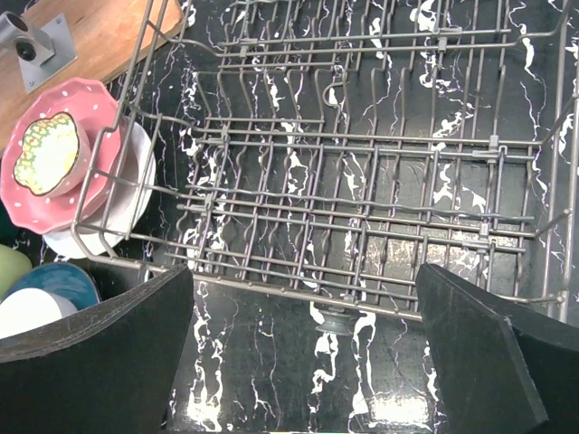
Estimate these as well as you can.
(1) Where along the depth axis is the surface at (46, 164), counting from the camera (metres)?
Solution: 0.446
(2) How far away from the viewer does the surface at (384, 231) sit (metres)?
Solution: 0.374
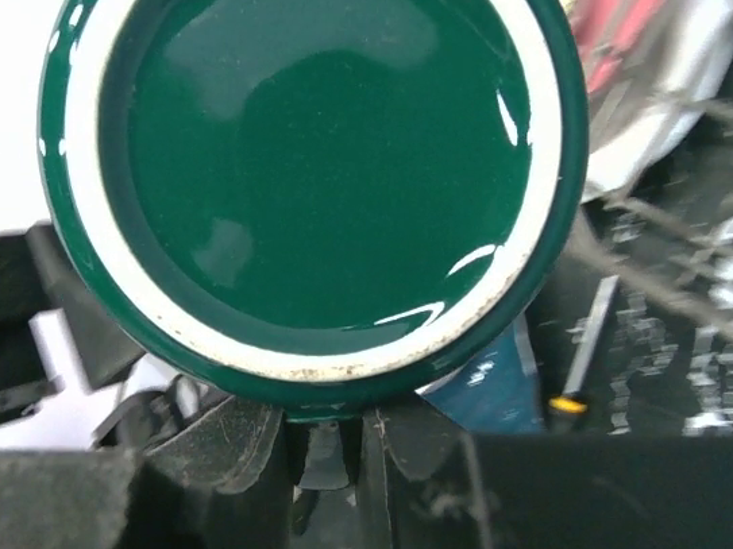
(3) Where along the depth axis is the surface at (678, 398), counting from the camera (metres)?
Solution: 0.320
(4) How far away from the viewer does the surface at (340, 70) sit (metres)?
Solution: 0.100
